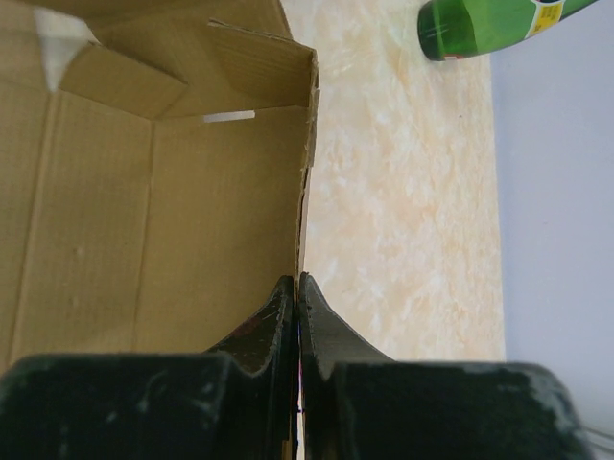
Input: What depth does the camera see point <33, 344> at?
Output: I'd estimate 170 millimeters.
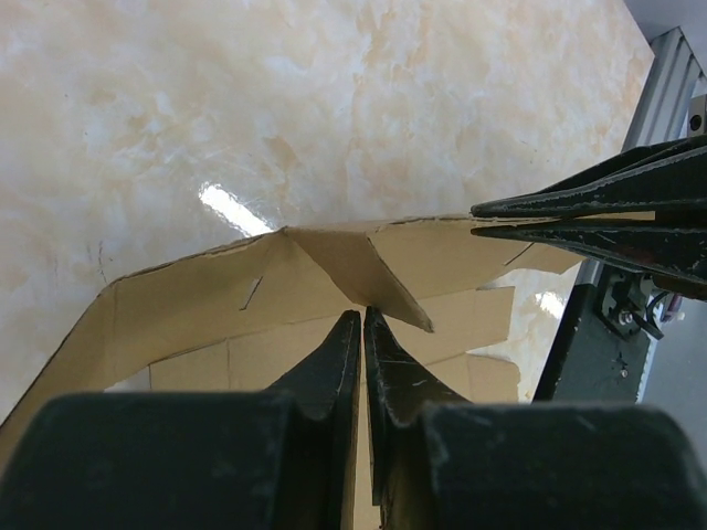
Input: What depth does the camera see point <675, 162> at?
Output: I'd estimate 127 millimeters.
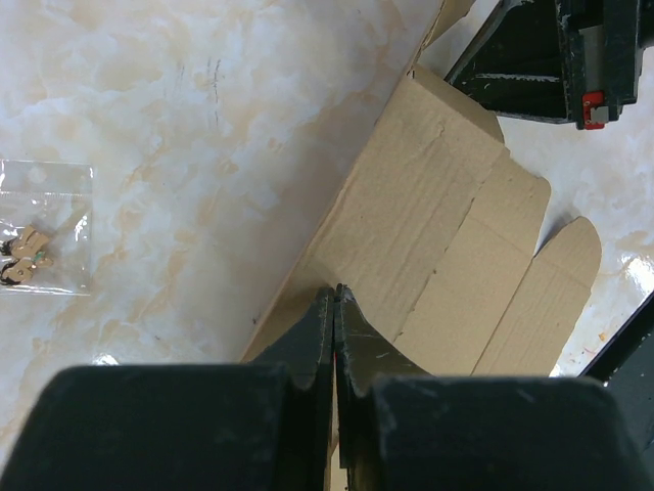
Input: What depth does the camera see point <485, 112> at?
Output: I'd estimate 205 millimeters.
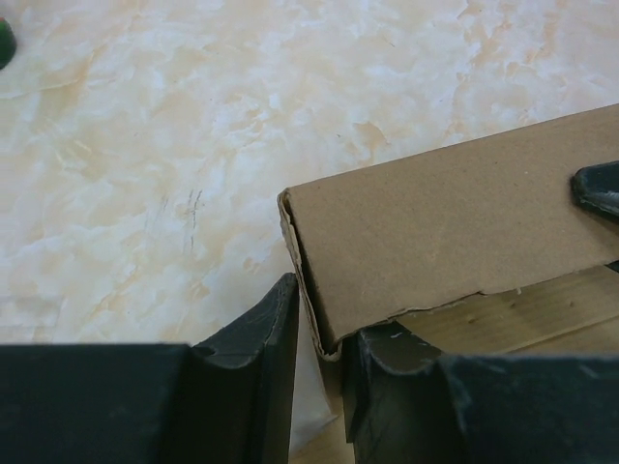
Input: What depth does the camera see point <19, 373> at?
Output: I'd estimate 33 millimeters.
